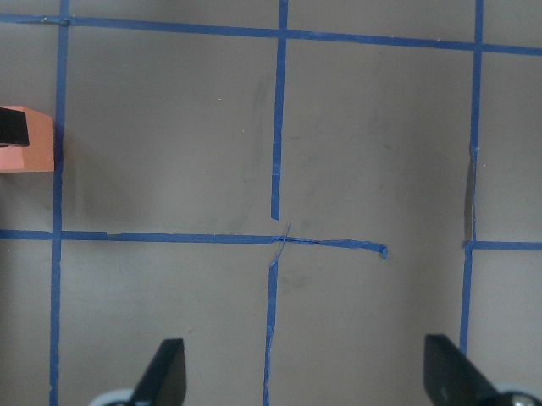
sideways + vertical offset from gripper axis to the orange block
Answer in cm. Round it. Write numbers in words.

Twenty-five centimetres to the left and eight centimetres up.

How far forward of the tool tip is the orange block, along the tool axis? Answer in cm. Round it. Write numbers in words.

Twenty-four centimetres.

